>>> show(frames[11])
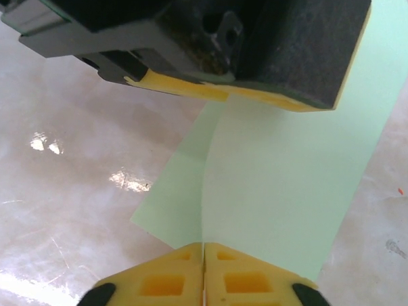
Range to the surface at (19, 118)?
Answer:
approximately 13.6 centimetres
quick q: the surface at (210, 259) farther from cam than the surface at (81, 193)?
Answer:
no
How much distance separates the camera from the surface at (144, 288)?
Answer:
approximately 6.7 centimetres
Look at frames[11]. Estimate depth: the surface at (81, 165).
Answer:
approximately 13.6 centimetres
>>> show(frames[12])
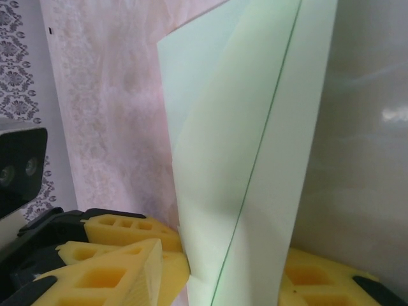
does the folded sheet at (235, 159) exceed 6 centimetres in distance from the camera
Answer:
yes
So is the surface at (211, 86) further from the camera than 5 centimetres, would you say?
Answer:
yes
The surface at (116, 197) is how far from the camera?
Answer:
approximately 25.6 centimetres
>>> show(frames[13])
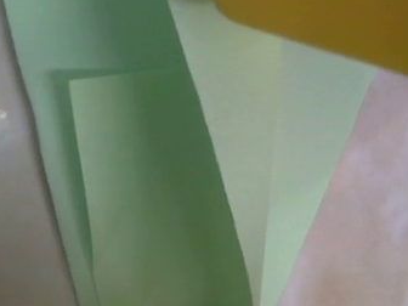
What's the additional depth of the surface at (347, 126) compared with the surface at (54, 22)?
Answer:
approximately 4.2 centimetres
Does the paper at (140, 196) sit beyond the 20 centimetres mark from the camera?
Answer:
no
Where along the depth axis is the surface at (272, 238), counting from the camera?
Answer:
approximately 10.6 centimetres
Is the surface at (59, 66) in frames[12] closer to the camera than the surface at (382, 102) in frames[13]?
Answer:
no
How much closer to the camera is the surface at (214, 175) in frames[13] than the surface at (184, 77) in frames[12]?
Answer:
2.2 centimetres
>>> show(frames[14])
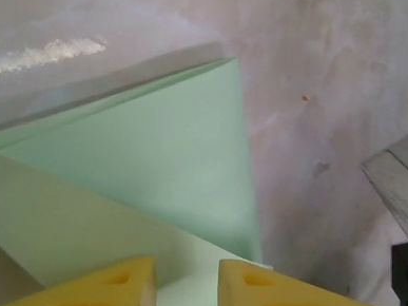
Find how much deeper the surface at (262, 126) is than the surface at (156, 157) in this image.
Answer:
approximately 3.7 centimetres
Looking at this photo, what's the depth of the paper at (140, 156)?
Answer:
approximately 10.4 centimetres
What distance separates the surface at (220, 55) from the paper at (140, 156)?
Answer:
approximately 4.3 centimetres
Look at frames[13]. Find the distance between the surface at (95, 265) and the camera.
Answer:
approximately 8.2 centimetres
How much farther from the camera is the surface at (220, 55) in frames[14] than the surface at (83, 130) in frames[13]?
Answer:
4.4 centimetres
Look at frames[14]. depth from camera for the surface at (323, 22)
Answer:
approximately 16.6 centimetres
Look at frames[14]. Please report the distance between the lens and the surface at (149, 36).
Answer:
approximately 10.6 centimetres
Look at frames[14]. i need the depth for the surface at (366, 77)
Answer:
approximately 20.0 centimetres
